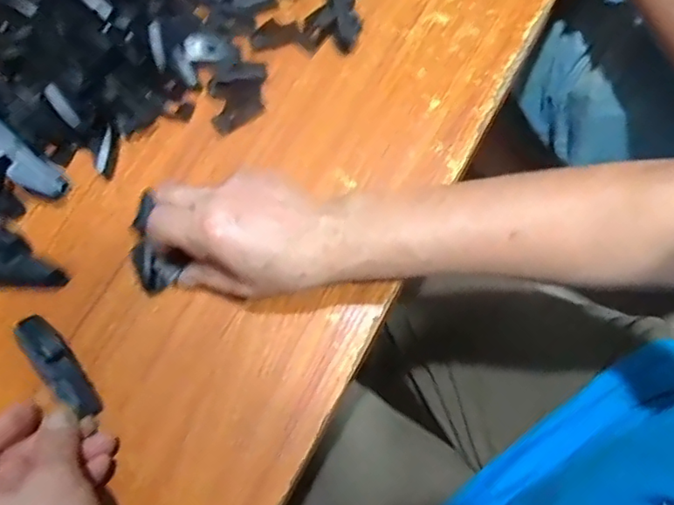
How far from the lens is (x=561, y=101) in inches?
21.78

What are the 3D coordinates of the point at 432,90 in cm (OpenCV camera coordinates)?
(7.4, -12.5, 43.8)

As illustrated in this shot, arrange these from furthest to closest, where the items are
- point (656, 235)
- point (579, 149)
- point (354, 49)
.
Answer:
1. point (579, 149)
2. point (354, 49)
3. point (656, 235)

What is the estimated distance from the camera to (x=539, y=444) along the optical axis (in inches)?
18.09

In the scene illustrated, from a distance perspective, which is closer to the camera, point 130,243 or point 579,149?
point 130,243

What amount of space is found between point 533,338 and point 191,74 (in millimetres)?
360

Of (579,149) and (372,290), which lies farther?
(579,149)

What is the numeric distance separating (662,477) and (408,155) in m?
0.26

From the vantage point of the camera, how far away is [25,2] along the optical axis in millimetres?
473

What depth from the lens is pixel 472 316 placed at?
52.0cm

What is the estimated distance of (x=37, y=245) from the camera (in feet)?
1.45

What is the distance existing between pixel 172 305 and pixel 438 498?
0.27 metres

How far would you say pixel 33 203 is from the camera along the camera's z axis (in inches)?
17.71

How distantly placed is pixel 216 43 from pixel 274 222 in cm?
19.4

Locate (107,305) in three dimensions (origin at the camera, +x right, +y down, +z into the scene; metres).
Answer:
(-0.160, 0.037, 0.416)

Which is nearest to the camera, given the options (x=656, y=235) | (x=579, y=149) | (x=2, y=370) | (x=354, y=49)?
(x=656, y=235)

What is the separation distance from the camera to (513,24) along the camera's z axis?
44.8 cm

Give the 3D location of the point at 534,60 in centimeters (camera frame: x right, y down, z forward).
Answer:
(19.5, -18.9, 55.3)

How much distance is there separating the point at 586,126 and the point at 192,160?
357mm

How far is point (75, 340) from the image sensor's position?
409 millimetres

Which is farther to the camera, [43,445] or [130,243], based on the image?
[130,243]

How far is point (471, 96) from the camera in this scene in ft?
1.42

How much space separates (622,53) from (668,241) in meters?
0.31
